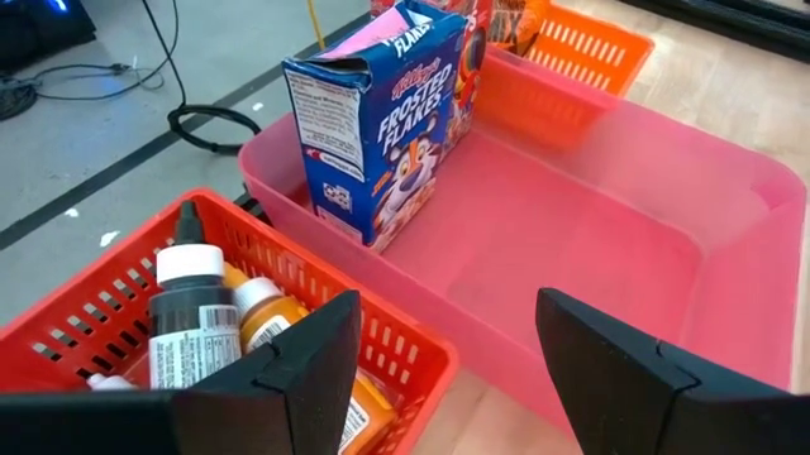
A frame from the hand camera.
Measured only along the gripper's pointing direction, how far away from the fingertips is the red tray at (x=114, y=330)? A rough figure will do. About 6 cm along the axis.
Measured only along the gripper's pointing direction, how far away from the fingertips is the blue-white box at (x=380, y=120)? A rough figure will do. About 8 cm along the axis.
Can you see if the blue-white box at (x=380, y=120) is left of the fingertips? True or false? True.
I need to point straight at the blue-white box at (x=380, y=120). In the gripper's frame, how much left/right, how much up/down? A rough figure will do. Move 2 cm to the left and 4 cm up.
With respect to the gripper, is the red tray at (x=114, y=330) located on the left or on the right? It's left for the red tray at (x=114, y=330).
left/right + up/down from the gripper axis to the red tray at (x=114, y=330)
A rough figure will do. Aligning the claw with the red tray at (x=114, y=330) in gripper coordinates takes 15 cm to the left and 5 cm down.
